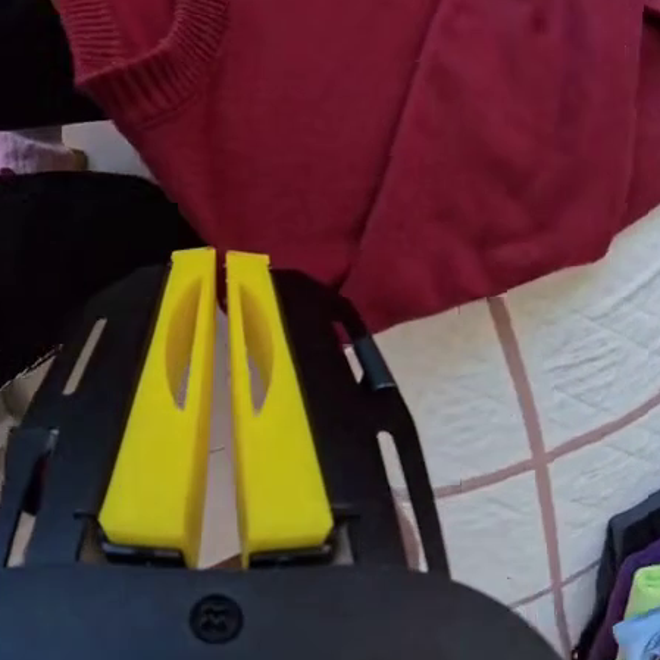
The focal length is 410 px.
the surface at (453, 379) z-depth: 29 centimetres.
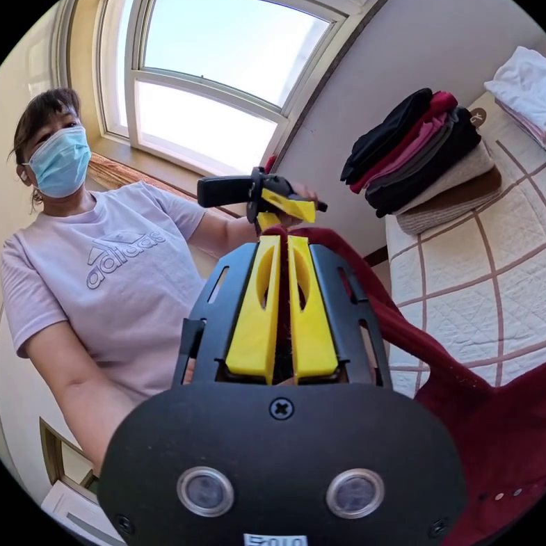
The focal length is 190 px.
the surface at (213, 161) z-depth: 130 centimetres.
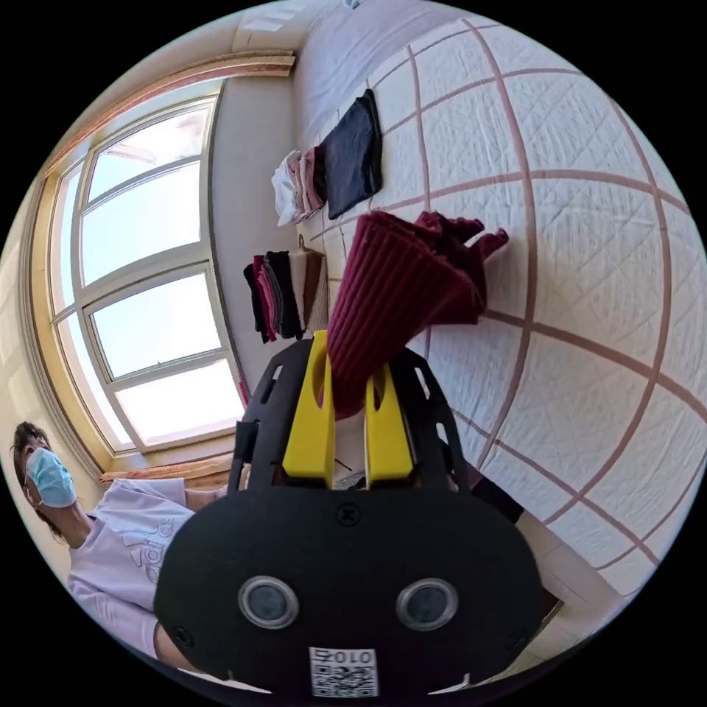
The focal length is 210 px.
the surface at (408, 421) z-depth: 7 centimetres.
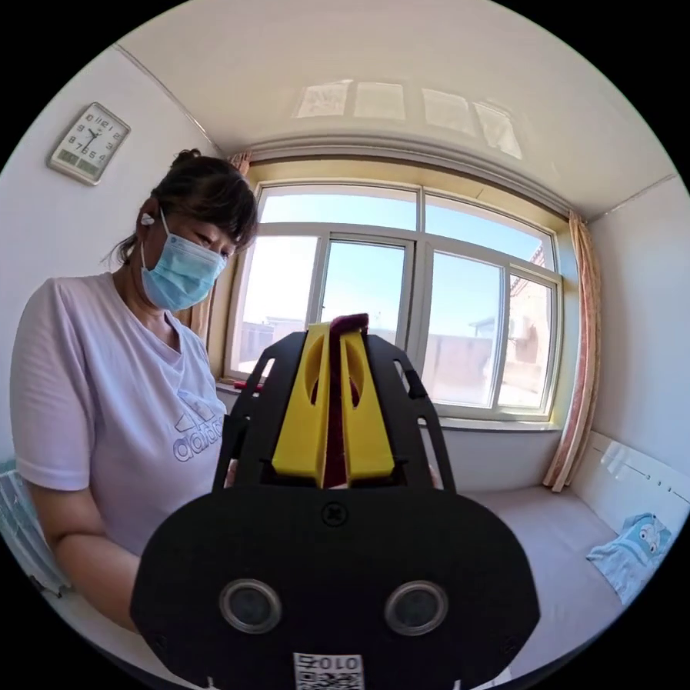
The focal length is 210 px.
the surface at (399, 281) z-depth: 151 centimetres.
